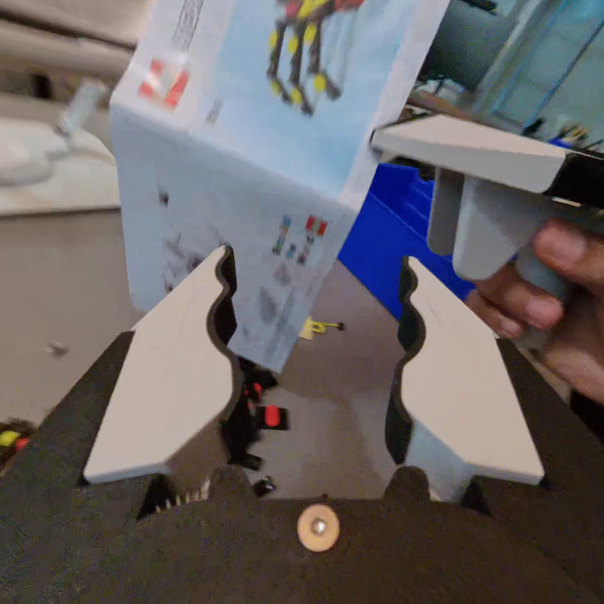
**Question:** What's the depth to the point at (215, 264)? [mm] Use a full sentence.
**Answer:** Measured from the camera, the point at (215, 264) is 121 mm away.

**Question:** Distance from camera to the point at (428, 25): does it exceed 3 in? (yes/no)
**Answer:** Yes.

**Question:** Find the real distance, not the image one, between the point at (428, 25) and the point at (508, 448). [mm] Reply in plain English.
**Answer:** Straight-line distance, the point at (428, 25) to the point at (508, 448): 131 mm.

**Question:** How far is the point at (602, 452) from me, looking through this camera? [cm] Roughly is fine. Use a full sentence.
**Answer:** The depth of the point at (602, 452) is 6 cm.

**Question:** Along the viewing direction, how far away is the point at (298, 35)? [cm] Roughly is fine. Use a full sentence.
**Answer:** The point at (298, 35) has a depth from the camera of 12 cm.

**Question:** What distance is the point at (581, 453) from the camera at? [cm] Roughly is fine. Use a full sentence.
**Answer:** The camera sees the point at (581, 453) at a depth of 6 cm.

